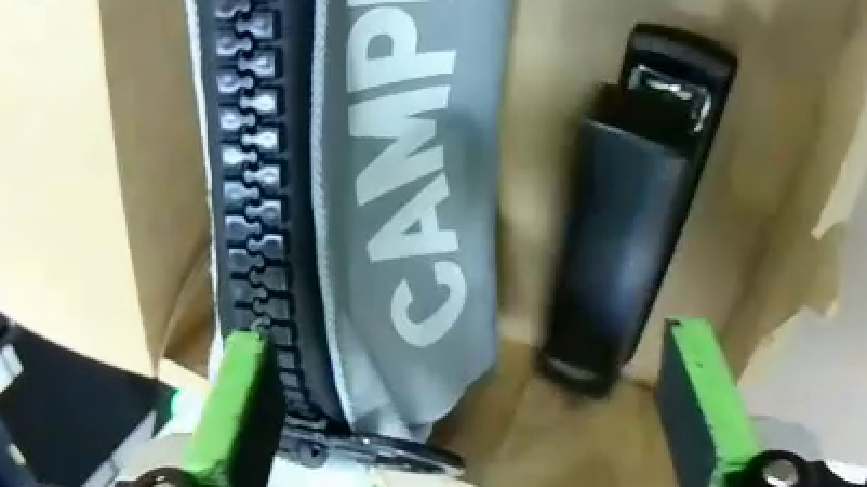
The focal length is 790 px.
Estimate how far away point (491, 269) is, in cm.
26.1
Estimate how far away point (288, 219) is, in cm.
16.8
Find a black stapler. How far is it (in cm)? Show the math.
Position in the image: (619, 211)
Endpoints: (568, 190), (683, 230)
Span in the image = √((683 − 568)² + (230 − 190)²) = 122 px
True span ≈ 3.4 cm
Depth = focal length × true span ÷ span in the image = 790 × 3.4 ÷ 122 = 22.0 cm
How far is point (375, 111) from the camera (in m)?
0.214
